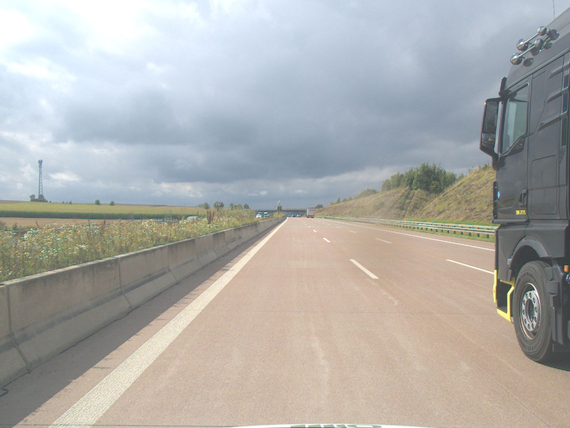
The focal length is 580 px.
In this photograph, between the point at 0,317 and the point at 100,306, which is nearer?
the point at 0,317

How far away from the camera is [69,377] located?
5.45 meters

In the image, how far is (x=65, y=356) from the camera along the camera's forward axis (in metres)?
6.25

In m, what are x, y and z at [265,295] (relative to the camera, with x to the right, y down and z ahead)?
(-0.36, 1.45, 10.86)

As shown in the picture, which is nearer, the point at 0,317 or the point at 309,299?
the point at 0,317

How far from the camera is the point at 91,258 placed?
8385 mm

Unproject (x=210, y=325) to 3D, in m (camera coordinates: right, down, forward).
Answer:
(-1.02, 1.46, 7.97)

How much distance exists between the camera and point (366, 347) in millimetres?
6684

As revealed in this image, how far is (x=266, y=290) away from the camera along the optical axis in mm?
11593

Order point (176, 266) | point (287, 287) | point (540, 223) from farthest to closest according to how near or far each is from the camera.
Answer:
point (176, 266) > point (287, 287) > point (540, 223)

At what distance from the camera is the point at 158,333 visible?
7.38m

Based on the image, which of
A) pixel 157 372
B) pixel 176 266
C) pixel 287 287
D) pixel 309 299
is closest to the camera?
pixel 157 372

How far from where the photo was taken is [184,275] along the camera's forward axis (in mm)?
13349

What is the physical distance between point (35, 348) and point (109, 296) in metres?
2.66

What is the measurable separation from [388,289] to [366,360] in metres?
5.92

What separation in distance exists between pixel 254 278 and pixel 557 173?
8949 millimetres

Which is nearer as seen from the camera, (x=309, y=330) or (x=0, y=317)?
(x=0, y=317)

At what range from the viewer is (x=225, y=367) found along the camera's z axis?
579 cm

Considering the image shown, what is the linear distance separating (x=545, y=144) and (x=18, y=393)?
18.4 ft

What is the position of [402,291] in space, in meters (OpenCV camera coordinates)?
(2.38, 1.50, 11.61)

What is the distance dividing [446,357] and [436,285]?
6.54 m

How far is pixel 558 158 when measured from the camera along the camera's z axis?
5.65 m

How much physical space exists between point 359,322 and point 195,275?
6746 mm
